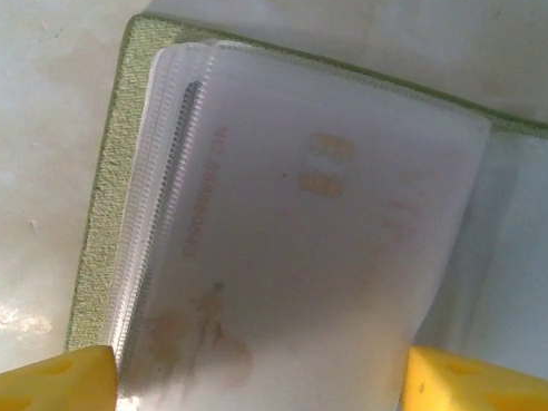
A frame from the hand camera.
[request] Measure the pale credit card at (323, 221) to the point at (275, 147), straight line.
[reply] 0.7 inches
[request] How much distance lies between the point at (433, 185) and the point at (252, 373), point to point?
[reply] 2.1 inches
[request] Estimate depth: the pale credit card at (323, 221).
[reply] 3.4 inches
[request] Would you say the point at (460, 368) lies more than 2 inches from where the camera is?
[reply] yes
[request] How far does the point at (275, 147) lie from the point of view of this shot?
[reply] 3.3 inches
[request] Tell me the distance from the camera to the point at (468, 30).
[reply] 3.8 inches
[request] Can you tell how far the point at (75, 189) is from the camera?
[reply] 3.6 inches
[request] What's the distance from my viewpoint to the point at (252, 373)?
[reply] 3.6 inches
